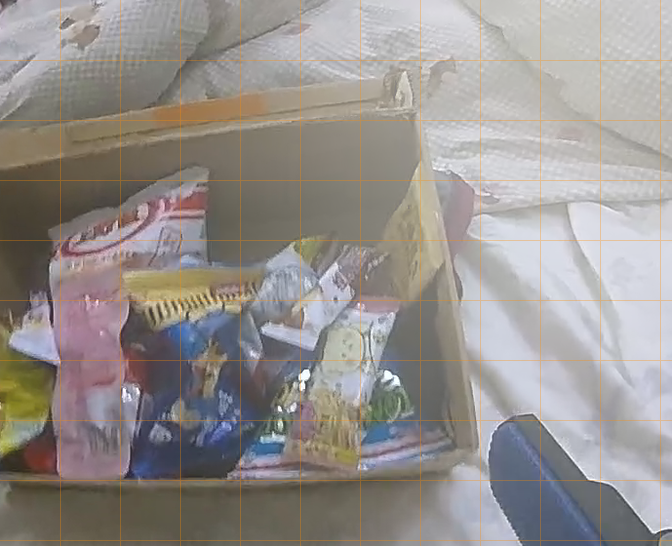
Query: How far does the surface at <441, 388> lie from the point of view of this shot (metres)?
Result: The camera's distance to the surface at <441, 388> comes out to 0.307 meters.
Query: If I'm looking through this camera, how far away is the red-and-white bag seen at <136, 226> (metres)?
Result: In camera coordinates, the red-and-white bag seen at <136, 226> has a depth of 0.321 meters.
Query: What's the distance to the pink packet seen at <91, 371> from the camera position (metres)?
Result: In this image, the depth of the pink packet seen at <91, 371> is roughly 0.289 meters.
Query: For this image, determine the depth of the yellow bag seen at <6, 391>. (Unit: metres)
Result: In this image, the depth of the yellow bag seen at <6, 391> is roughly 0.284 meters.
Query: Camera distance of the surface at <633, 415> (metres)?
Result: The surface at <633, 415> appears at a camera distance of 0.301 meters.
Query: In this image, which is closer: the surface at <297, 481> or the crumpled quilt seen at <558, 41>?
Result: Of the surface at <297, 481> and the crumpled quilt seen at <558, 41>, the lower depth value goes to the surface at <297, 481>.
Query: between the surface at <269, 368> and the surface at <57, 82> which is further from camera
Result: From the camera's viewpoint, the farther of the surface at <269, 368> and the surface at <57, 82> is the surface at <57, 82>.
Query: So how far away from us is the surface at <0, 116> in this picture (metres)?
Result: The surface at <0, 116> sits 0.510 meters from the camera.
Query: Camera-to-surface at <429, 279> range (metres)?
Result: The camera is separated from the surface at <429, 279> by 0.293 meters.
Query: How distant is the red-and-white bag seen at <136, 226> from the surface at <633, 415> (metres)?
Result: Going straight from the surface at <633, 415> to the red-and-white bag seen at <136, 226> covers 0.299 meters.
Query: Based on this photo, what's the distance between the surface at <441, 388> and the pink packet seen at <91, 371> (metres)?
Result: The direct distance between the surface at <441, 388> and the pink packet seen at <91, 371> works out to 0.182 meters.
